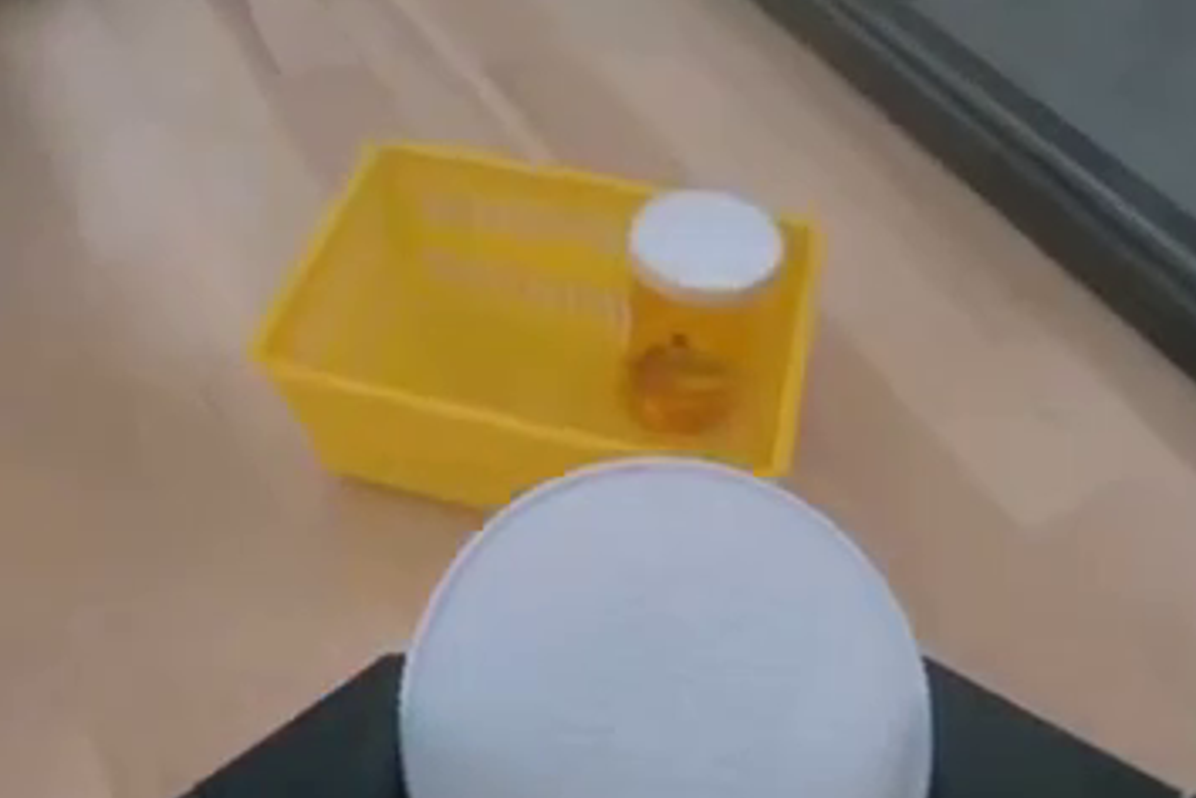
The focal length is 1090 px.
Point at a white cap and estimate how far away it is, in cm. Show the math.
Location: (667, 674)
Edge pixels: (403, 730), (927, 730)
Span in pixels = 927 − 403 = 524 px
Real span ≈ 4.3 cm
Distance from the camera = focal length × real span ÷ span in pixels = 1090 × 4.3 ÷ 524 = 8.9 cm
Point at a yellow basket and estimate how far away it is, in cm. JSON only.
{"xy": [444, 336], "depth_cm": 39.3}
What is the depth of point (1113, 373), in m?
0.390
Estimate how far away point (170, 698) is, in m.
0.304
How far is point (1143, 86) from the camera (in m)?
2.167
